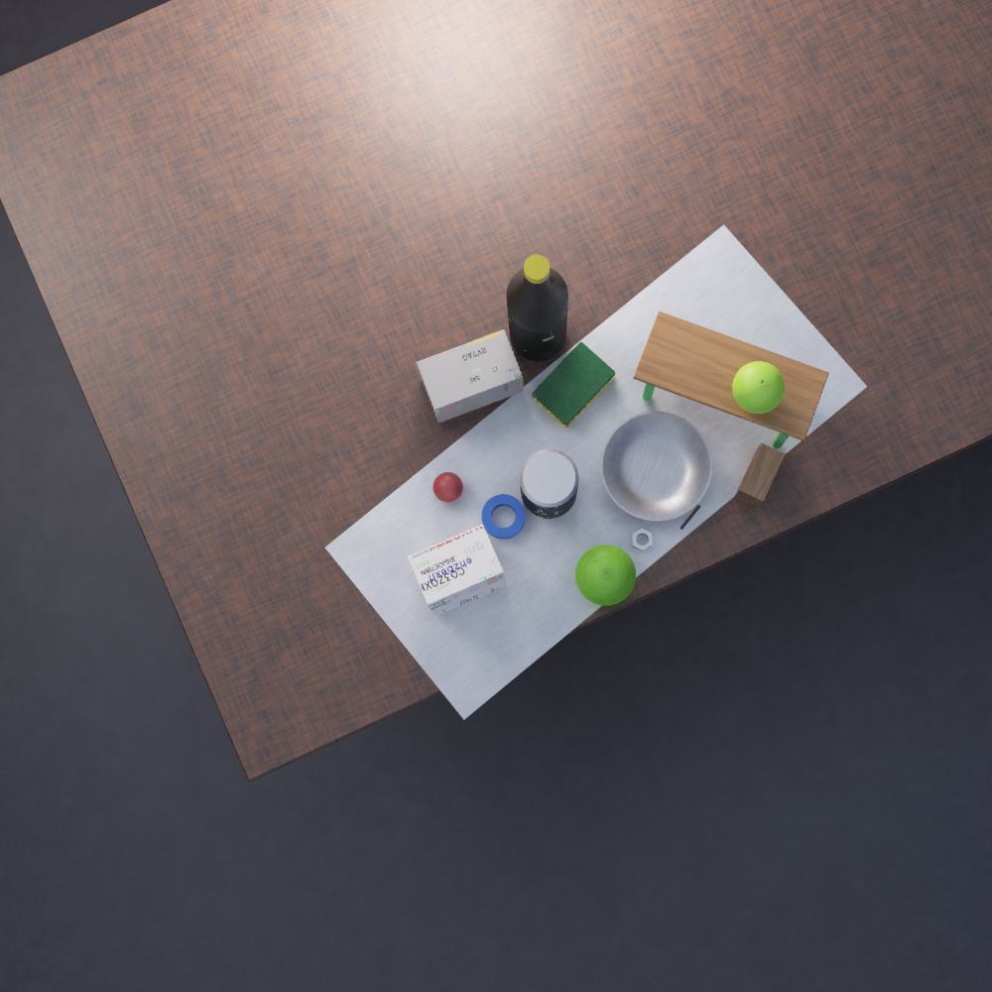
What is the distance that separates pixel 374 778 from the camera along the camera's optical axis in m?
2.976

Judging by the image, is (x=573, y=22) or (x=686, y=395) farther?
(x=573, y=22)

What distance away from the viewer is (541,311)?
1923mm

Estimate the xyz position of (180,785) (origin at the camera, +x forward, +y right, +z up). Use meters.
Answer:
(2.985, -0.593, -0.543)

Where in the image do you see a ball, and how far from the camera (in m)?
(447, 487), 2.064 m

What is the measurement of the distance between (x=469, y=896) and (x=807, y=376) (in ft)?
4.486

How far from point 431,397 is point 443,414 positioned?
0.152 feet

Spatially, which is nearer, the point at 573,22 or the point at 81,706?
the point at 573,22

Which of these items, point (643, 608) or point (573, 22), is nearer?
point (573, 22)

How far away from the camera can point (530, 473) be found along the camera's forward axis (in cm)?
199.2

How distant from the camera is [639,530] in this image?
2074 millimetres

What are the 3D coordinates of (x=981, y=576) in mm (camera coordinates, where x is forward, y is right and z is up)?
(3000, 916, -153)

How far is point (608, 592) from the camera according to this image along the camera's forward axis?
6.597 feet

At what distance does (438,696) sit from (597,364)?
42.57 inches

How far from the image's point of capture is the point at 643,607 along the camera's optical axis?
3010mm

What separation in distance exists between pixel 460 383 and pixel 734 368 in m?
0.348

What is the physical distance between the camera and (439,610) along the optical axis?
203.3 cm

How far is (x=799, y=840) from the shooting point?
293.5 cm

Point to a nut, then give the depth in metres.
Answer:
[647,535], 2.072 metres
